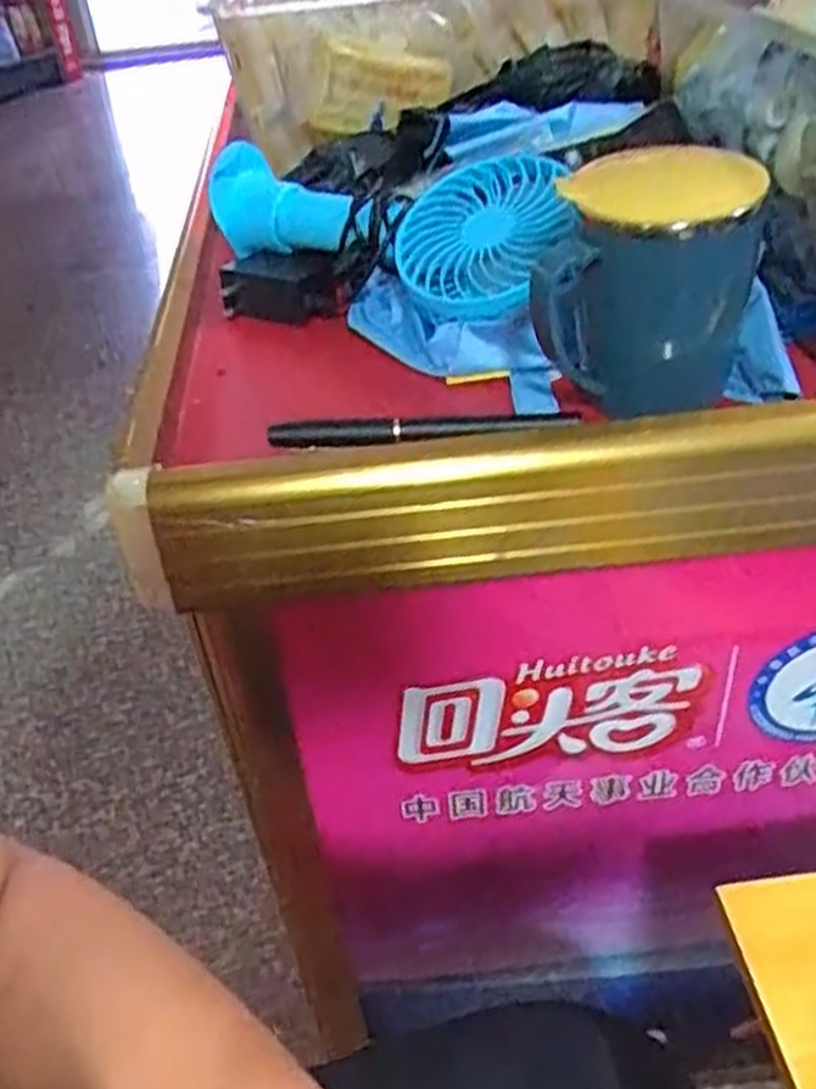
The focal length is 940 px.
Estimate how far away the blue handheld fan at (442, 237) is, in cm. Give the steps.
Endpoints: (210, 209), (570, 223)
Actual size ≈ 20.4 cm
Size in the image = √((570 - 210)² + (223 - 209)²) = 360 px
Depth = focal length · actual size / size in the image = 940 · 20.4 / 360 = 53.3 cm
